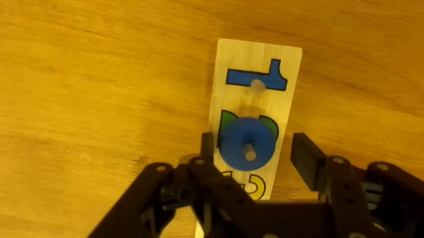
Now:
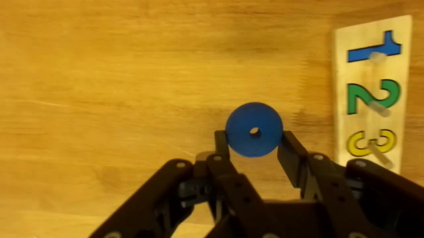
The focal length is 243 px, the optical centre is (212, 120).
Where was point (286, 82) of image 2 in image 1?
[123, 122]
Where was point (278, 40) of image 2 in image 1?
[114, 70]
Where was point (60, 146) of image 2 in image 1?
out of view
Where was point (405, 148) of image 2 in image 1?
hidden
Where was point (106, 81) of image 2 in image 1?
out of view
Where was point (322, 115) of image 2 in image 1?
hidden
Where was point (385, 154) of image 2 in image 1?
hidden
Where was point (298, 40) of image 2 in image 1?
[138, 75]
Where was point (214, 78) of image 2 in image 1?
[29, 101]
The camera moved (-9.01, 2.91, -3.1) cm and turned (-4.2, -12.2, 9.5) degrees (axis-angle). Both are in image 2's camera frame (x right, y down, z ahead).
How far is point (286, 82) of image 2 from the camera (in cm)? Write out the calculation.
Match in image 1: (123, 122)
Lens distortion: small
Without the rotation = (123, 122) rotated by (4.2, 12.2, -9.5) degrees = (178, 114)
Shift in x = 178 - 286 = -108 px
Pixels from centre = 178 - 212 = -34 px
Depth = (focal length * move right - pixels from centre * move ahead) / shift = (243 * (-9.01) - (-34) * (-3.1)) / (-108) = (-2189.43 - 105.4) / (-108) = -2294.83 / (-108) = 21.2 cm
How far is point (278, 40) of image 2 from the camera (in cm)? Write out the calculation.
Match in image 1: (114, 70)
Lens distortion: small
Without the rotation = (114, 70) rotated by (4.2, 12.2, -9.5) degrees = (161, 67)
Shift in x = 161 - 278 = -117 px
Pixels from centre = 161 - 212 = -51 px
Depth = (focal length * move right - pixels from centre * move ahead) / shift = (243 * (-9.01) - (-51) * (-3.1)) / (-117) = (-2189.43 - 158.1) / (-117) = -2347.53 / (-117) = 20.1 cm
